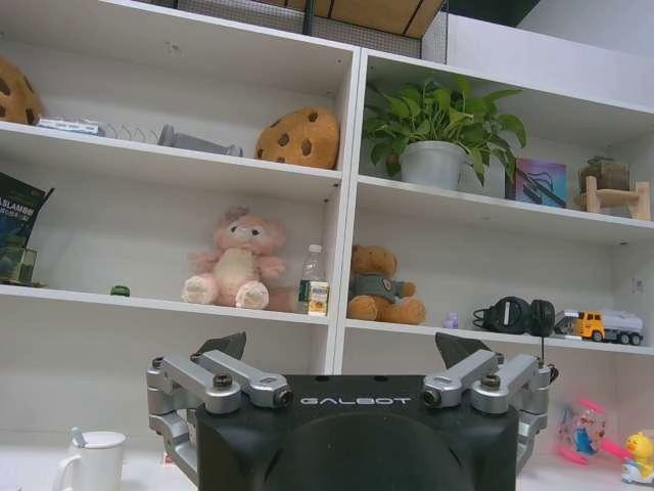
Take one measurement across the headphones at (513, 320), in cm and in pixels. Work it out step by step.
Actual span ≈ 9.4 cm
Edges: (512, 333), (516, 297)
Apparent span = √((516 - 512)² + (333 - 297)²) = 36 px
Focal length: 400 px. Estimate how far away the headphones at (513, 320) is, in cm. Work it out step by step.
Depth = focal length × actual span / apparent span = 400 × 9.4 / 36 = 104.4 cm
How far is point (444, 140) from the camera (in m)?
1.028
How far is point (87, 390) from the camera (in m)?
1.002
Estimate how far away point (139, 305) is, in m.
0.834
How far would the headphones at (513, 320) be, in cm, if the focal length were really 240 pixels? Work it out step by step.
Depth = focal length × actual span / apparent span = 240 × 9.4 / 36 = 62.7 cm
